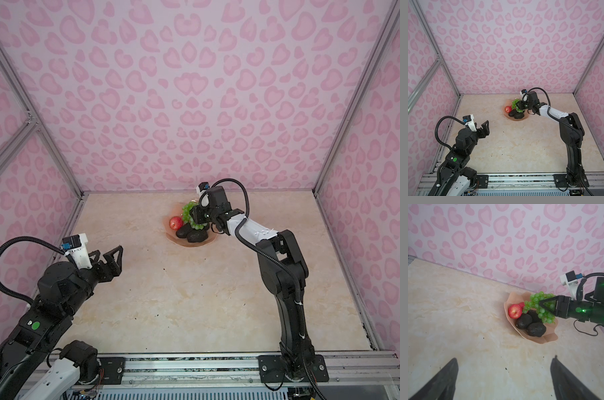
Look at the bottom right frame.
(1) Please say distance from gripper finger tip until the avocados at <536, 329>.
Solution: 350 millimeters
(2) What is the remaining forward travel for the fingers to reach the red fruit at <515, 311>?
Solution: 311 millimeters
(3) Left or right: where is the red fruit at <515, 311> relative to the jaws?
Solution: Right
